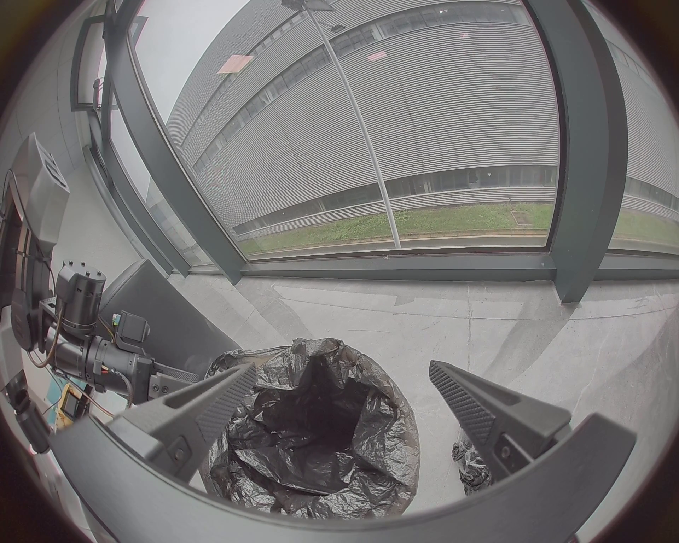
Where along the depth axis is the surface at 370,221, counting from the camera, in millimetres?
I'd estimate 579 mm.
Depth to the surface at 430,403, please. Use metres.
Looks like 0.296 m.
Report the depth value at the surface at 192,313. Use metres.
Its depth is about 0.400 m.
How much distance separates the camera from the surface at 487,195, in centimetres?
Depth: 36.7 cm.
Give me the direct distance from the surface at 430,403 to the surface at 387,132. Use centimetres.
Around 61.3 cm.
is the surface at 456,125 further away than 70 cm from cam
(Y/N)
N.
